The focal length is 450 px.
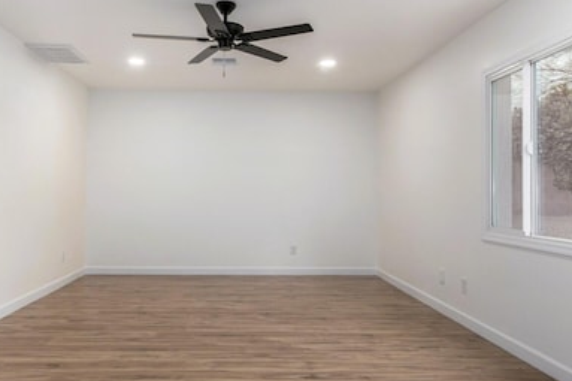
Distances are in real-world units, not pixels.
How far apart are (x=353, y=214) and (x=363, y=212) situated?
15 cm

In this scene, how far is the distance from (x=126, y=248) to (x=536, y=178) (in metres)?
4.93

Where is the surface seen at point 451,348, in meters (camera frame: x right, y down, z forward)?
(1.19, 1.14, 3.49)

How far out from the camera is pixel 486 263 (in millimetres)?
3784

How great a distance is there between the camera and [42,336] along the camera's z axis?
134 inches

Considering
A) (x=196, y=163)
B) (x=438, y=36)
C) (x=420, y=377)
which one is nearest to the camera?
(x=420, y=377)

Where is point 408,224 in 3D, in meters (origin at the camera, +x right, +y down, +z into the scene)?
(1.40, 0.39, 5.45)

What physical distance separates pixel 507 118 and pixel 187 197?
4.08 meters

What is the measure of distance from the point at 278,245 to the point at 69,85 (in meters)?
3.48

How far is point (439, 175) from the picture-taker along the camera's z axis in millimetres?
4619

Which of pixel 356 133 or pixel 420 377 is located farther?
pixel 356 133

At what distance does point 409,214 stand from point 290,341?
8.18 feet

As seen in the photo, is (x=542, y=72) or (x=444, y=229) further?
(x=444, y=229)

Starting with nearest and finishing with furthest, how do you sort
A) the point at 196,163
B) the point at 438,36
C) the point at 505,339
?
the point at 505,339 < the point at 438,36 < the point at 196,163

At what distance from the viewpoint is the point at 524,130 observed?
345 cm

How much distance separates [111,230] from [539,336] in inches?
198

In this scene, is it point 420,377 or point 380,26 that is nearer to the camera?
point 420,377

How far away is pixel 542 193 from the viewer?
131 inches

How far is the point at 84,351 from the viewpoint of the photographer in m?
3.13

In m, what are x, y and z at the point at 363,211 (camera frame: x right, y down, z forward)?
(1.07, 0.28, 6.54)

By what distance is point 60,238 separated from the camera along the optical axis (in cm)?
513

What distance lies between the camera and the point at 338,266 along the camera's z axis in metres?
6.51

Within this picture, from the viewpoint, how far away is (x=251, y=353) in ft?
10.6
